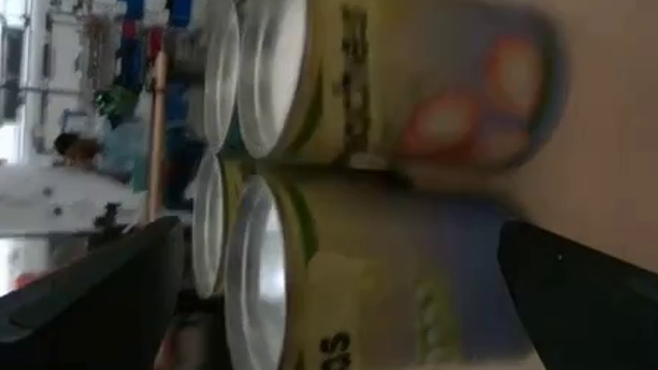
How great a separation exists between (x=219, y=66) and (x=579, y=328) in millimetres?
161

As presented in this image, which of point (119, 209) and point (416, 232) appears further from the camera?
point (119, 209)

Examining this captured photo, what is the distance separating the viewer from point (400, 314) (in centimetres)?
12.7

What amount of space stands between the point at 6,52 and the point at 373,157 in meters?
4.119

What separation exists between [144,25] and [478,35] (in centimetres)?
375.4

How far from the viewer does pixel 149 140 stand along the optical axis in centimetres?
237.5

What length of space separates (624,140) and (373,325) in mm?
94

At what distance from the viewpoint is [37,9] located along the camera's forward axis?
3426 mm

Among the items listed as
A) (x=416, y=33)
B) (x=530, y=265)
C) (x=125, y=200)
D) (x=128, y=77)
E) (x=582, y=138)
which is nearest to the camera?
(x=530, y=265)

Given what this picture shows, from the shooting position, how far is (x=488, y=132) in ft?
0.497

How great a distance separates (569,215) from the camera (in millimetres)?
161

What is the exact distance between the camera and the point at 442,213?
151 millimetres

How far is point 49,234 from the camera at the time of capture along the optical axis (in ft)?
10.861

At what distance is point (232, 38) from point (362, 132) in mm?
76

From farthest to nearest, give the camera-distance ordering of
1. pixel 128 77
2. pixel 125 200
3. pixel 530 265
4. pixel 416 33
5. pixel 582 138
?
pixel 125 200, pixel 128 77, pixel 582 138, pixel 416 33, pixel 530 265

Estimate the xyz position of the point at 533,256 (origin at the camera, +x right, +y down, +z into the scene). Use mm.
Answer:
(41, 14, 97)

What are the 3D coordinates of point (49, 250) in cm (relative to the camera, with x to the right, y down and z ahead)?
(-200.3, 46.8, 333.0)

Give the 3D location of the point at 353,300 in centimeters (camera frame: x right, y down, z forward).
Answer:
(0.6, 2.9, 12.1)

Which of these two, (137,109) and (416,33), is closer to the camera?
(416,33)

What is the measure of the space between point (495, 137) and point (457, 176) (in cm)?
1.8

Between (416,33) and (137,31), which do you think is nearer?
(416,33)

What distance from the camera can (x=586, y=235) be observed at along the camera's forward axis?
6.10 inches

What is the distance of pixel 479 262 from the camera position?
0.458 feet
